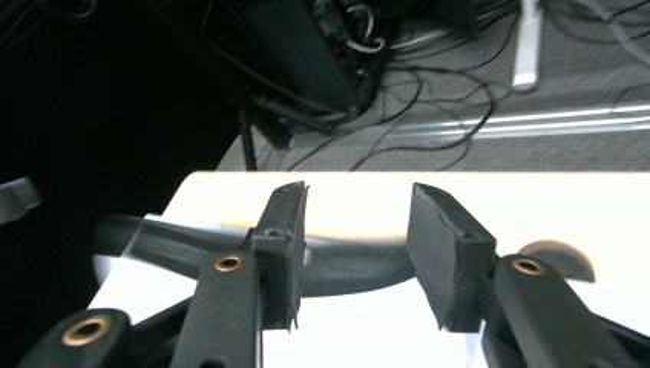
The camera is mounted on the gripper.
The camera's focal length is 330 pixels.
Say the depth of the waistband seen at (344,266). 30.1 cm
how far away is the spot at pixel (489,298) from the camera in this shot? 6.9 cm
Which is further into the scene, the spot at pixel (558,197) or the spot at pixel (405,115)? The spot at pixel (405,115)
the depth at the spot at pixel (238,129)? 136.8 cm
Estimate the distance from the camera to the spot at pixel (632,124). 86.8 cm
